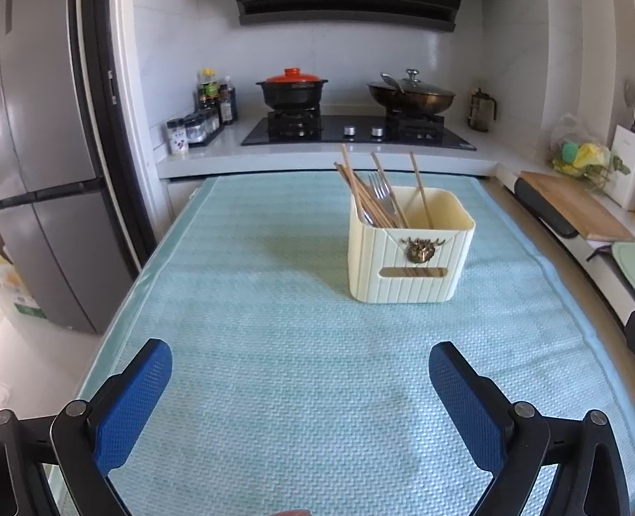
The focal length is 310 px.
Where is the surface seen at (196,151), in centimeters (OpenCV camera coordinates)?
(-37.0, -33.0, 85.9)

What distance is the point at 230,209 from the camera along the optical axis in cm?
66.4

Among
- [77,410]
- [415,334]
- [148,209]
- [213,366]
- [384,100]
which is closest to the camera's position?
[77,410]

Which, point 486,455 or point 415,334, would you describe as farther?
point 415,334

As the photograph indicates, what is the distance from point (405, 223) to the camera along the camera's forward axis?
45.0 cm

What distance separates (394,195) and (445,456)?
36.2 cm

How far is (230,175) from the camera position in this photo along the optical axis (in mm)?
817

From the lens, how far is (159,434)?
0.862 feet

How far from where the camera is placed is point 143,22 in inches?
22.73

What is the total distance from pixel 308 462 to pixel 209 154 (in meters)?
0.81

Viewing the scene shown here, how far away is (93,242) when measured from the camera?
0.88 meters

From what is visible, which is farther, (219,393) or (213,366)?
(213,366)

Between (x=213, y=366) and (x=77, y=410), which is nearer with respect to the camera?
(x=77, y=410)

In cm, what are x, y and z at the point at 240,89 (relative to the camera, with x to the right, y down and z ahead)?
(-32.7, -73.5, 117.3)

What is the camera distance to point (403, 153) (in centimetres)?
79.5

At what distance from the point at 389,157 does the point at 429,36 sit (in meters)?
0.79

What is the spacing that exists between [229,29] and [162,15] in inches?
15.97

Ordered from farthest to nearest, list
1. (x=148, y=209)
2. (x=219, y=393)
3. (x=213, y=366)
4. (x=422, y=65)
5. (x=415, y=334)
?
1. (x=422, y=65)
2. (x=148, y=209)
3. (x=415, y=334)
4. (x=213, y=366)
5. (x=219, y=393)

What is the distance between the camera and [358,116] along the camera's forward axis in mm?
1185

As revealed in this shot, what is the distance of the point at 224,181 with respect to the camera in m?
0.79

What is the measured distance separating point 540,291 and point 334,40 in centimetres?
119.3

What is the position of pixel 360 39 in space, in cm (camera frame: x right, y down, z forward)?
(19.5, -91.9, 105.3)

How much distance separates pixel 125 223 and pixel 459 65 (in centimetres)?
148.7
